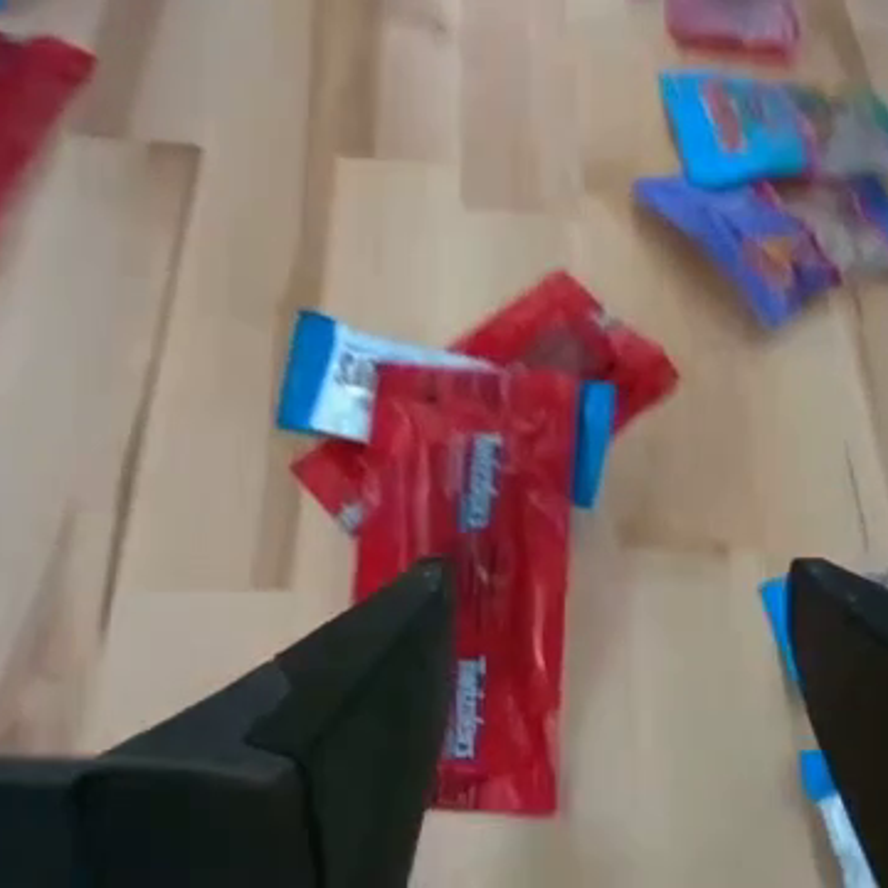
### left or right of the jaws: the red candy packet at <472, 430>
Left.

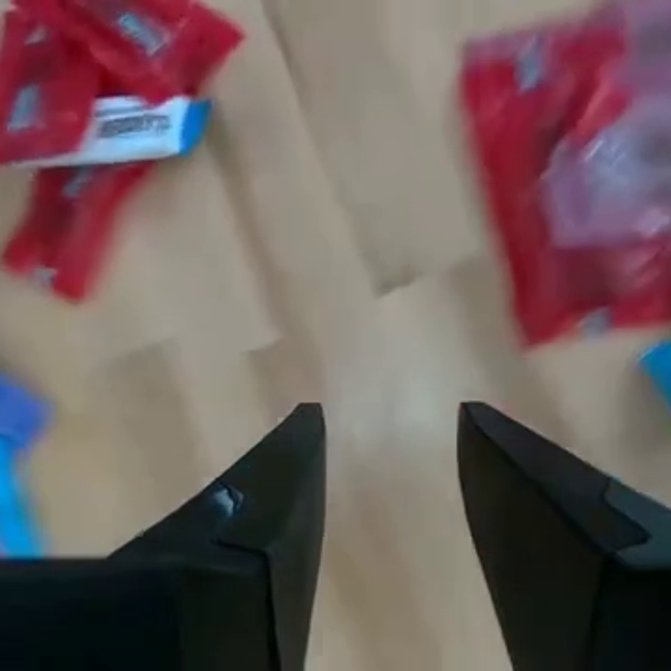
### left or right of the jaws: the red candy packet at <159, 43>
Left.

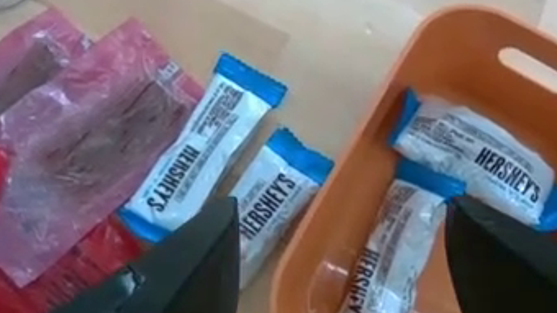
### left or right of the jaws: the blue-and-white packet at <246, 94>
Left.

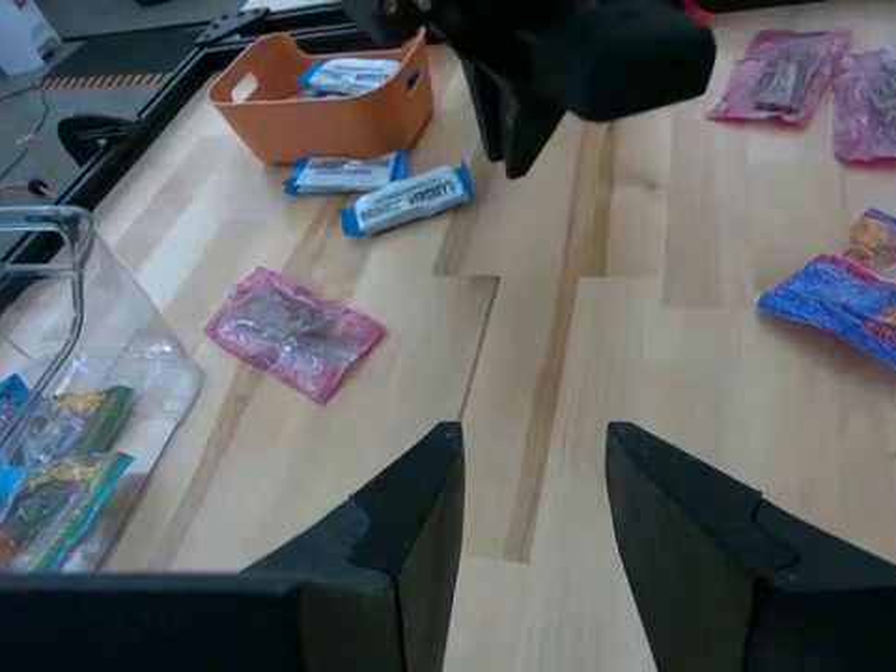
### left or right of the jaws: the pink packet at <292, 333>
Left.

